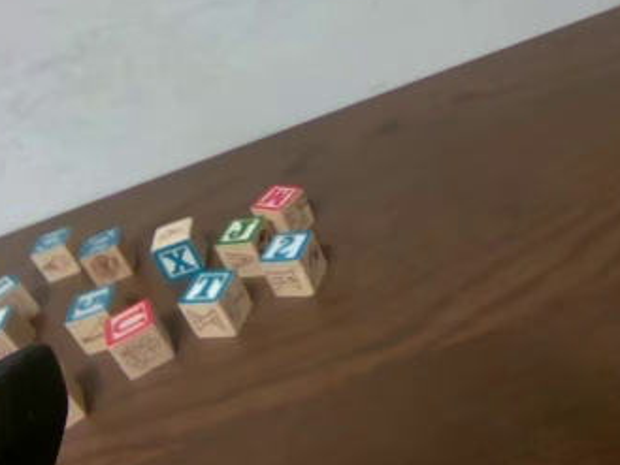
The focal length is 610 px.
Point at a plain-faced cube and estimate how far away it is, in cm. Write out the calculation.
Pixel: (294, 260)
Endpoints: (293, 232), (293, 296)
Size in the image = 296 − 232 = 64 px
Actual size ≈ 4.1 cm
Depth = focal length × actual size / size in the image = 610 × 4.1 / 64 = 39.1 cm
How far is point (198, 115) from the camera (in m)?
0.60
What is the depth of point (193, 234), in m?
0.45
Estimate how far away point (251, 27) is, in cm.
57.2
